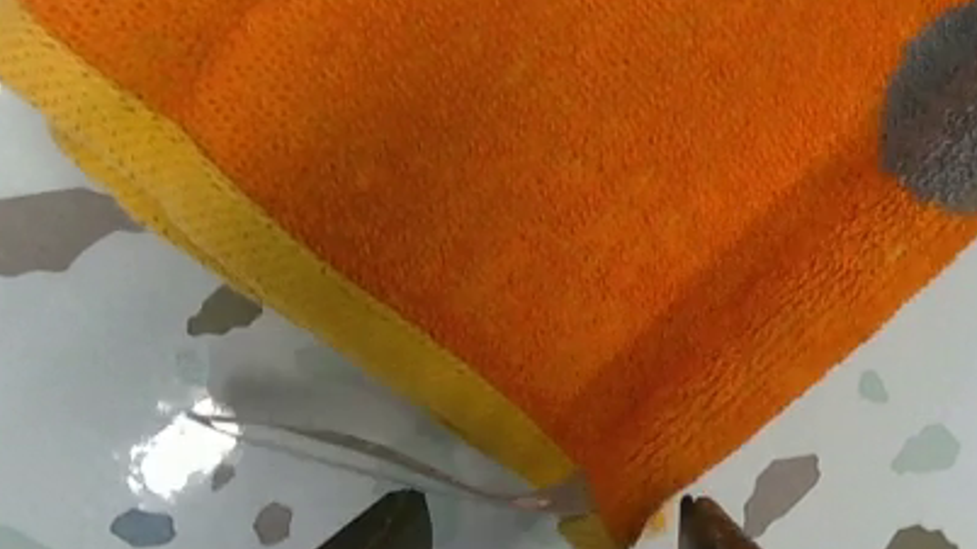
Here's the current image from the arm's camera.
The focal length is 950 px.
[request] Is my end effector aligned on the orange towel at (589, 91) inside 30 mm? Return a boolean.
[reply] False
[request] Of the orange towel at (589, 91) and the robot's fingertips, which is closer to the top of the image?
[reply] The orange towel at (589, 91) is nearer the top of the image than the robot's fingertips.
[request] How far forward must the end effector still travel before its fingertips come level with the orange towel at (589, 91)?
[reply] The orange towel at (589, 91) is 3.7 cm ahead.
